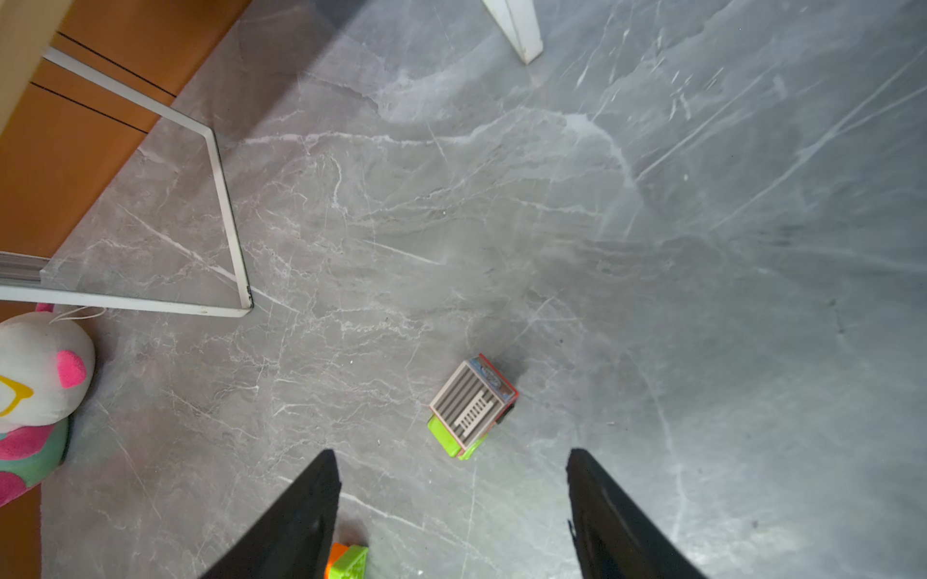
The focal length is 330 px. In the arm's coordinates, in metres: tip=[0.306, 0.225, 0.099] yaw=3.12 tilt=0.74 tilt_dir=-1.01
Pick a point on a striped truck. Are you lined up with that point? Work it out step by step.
Striped truck: at (470, 406)
Spot straight below the gripper: (529, 407)
Error right in the picture ≈ -0.018 m
Error up in the picture ≈ 0.006 m
Picture right, in the arm's axes = (cos(yaw), sin(yaw)) = (cos(3.12), sin(3.12)) = (-1.000, 0.022)
Picture up, in the arm's axes = (-sin(yaw), cos(yaw)) = (-0.022, -1.000)
Move = error right × picture right + error up × picture up = -0.018 × (-1.000, 0.022) + 0.006 × (-0.022, -1.000) = (0.018, -0.006) m
Target = tip + move = (0.306, 0.225) + (0.018, -0.006) = (0.324, 0.219) m
Distance to move = √(0.018² + (-0.006)²) = 0.019 m
Lined up (within 0.02 m)? 0.019 < 0.02, so yes
